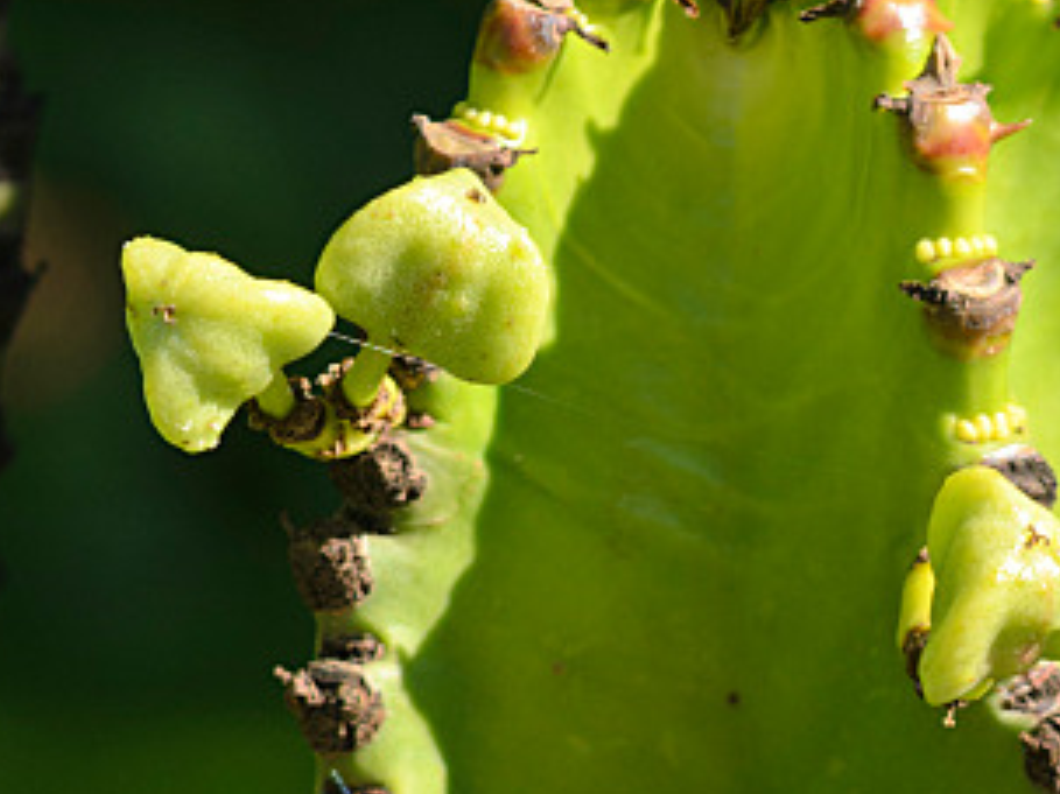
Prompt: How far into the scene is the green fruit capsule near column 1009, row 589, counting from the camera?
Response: 25.4 cm

